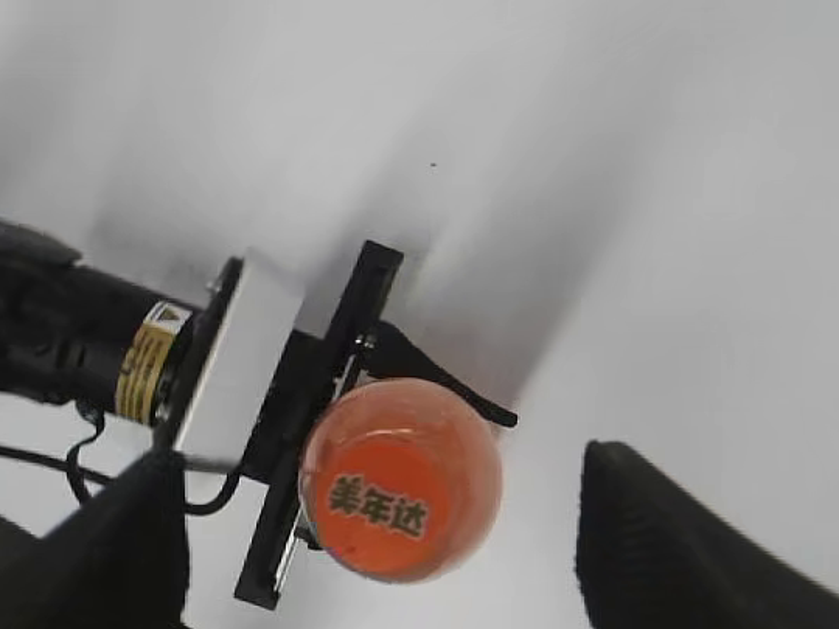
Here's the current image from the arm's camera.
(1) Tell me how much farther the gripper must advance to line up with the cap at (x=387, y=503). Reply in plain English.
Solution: About 35 millimetres, forward only.
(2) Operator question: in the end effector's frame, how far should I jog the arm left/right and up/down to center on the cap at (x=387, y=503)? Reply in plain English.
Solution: You'd move 1 millimetre right and 26 millimetres down.
